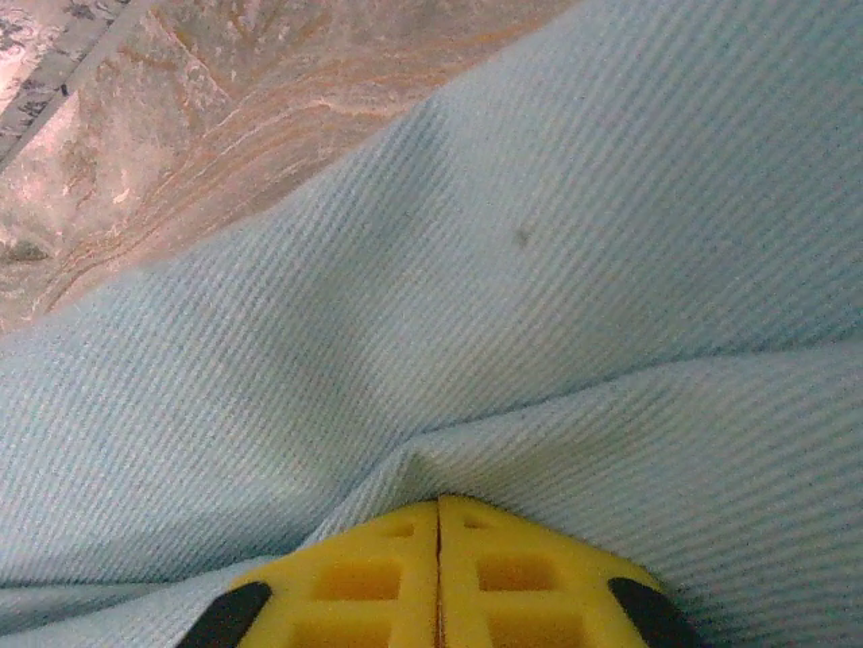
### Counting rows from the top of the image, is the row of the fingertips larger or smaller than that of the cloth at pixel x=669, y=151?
Larger

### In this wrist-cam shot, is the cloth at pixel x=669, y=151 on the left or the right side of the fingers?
Right

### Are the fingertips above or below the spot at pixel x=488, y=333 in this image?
Below

